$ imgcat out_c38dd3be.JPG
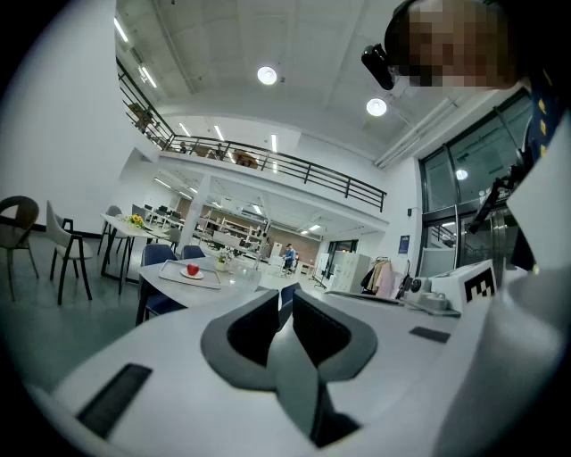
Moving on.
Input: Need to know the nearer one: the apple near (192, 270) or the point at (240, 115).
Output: That's the apple near (192, 270).
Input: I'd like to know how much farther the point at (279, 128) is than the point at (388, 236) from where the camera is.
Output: My estimate is 1.2 meters.
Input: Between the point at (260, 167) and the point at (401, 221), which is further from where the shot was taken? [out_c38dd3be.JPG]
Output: Farther: the point at (260, 167)
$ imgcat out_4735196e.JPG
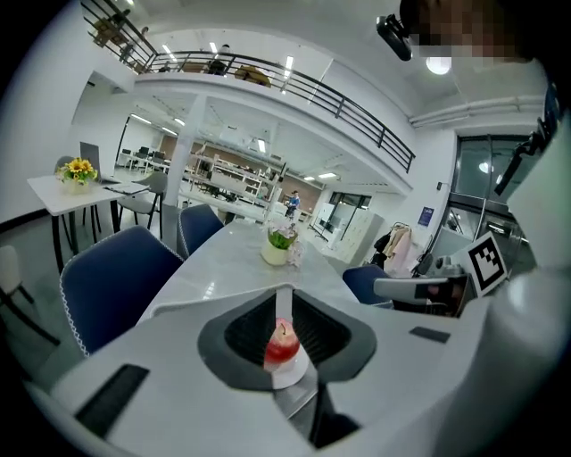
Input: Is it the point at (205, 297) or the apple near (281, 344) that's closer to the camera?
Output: The apple near (281, 344) is nearer.
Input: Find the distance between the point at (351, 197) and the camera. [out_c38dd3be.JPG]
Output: 3.8 meters, roughly.
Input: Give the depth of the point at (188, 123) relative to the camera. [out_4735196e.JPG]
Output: I'd estimate 1.9 meters.
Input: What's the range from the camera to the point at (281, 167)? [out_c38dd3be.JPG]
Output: Around 3.8 meters.
